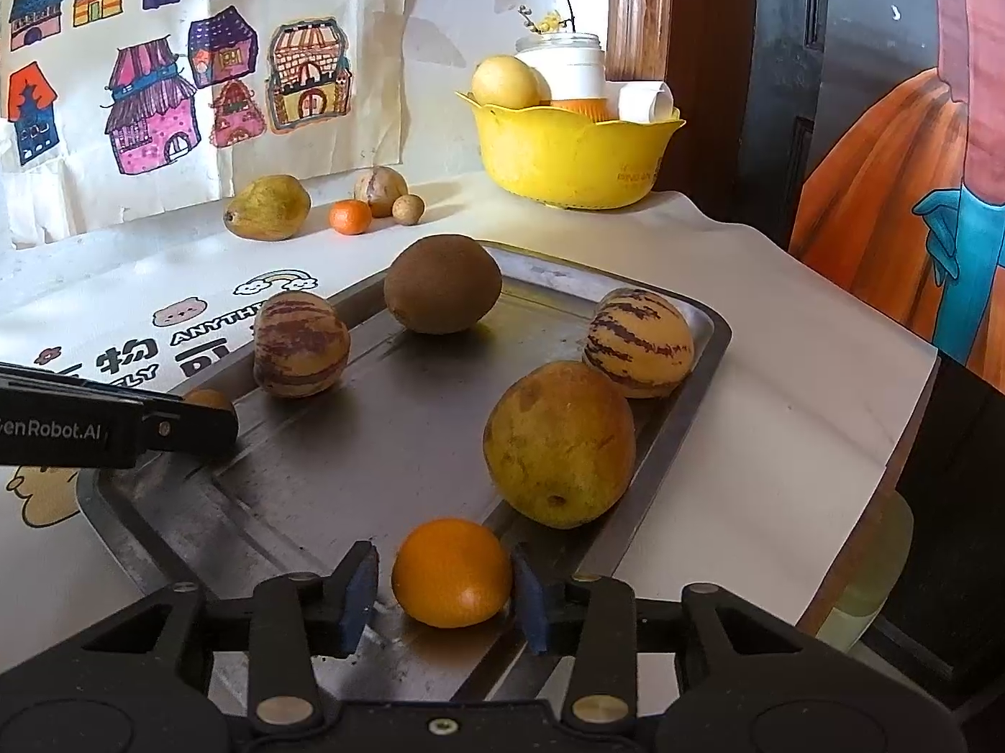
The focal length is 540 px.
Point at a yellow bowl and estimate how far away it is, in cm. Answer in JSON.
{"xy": [551, 155], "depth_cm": 40.6}
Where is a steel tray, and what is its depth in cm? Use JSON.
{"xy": [375, 457], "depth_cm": 22.4}
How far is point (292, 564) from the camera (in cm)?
18.3
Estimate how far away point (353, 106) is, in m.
0.435
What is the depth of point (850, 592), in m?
0.449
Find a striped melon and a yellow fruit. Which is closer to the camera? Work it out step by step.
Striped melon: at (299, 334), depth ≈ 22.5 cm
Yellow fruit: at (559, 444), depth ≈ 16.3 cm
Depths: 16.3 < 22.5
Closer to the camera: yellow fruit
